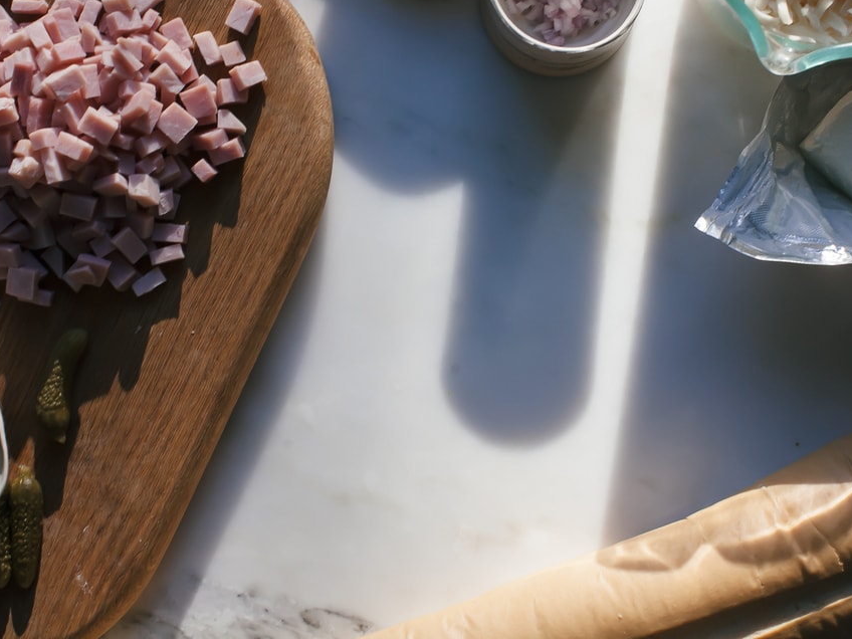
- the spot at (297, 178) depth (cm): 40.0
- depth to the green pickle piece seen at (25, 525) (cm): 38.3
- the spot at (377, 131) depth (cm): 42.8
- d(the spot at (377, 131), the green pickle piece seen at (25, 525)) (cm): 18.0
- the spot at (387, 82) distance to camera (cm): 42.9
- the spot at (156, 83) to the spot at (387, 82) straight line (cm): 8.4
